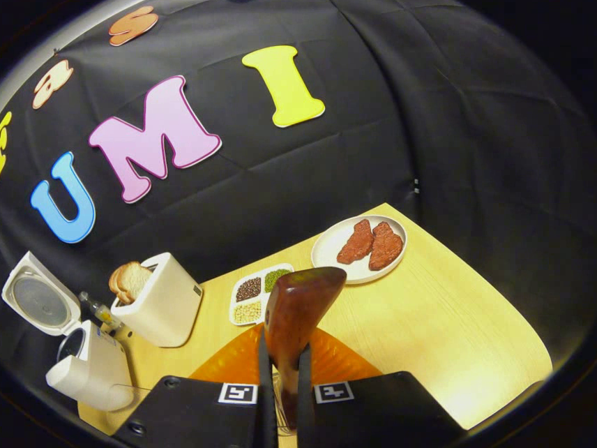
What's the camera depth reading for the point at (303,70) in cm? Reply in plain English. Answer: It's roughly 50.1 cm from the lens.
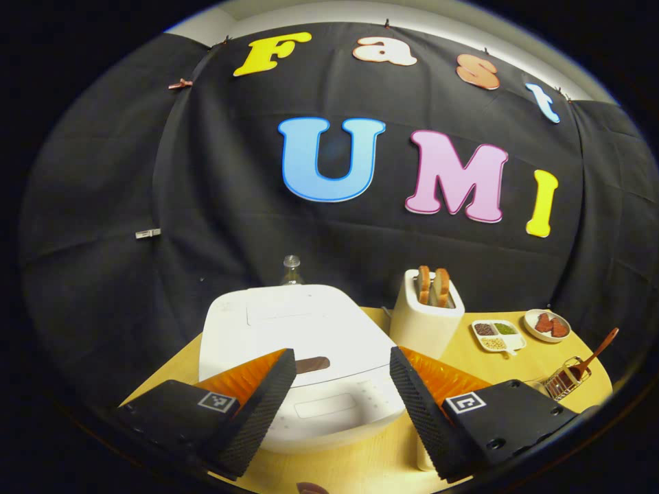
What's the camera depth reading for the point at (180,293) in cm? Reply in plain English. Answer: It's roughly 74.1 cm from the lens.
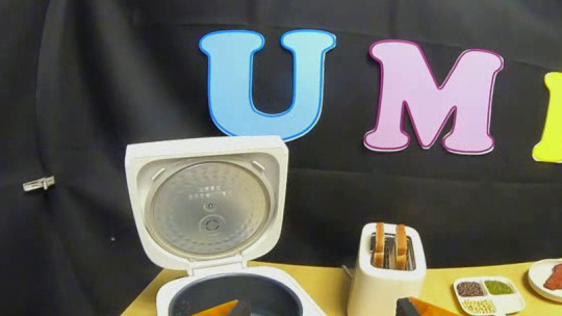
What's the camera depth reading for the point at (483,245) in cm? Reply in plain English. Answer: It's roughly 79.0 cm from the lens.
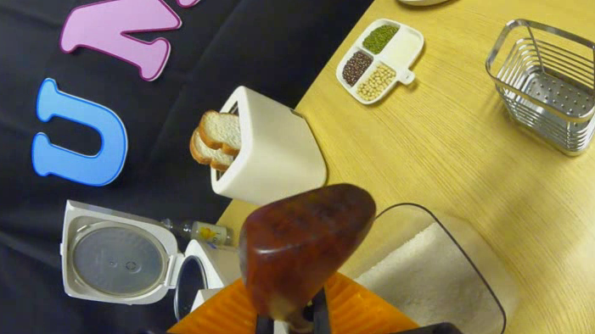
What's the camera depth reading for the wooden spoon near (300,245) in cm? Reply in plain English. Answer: It's roughly 7.9 cm from the lens.
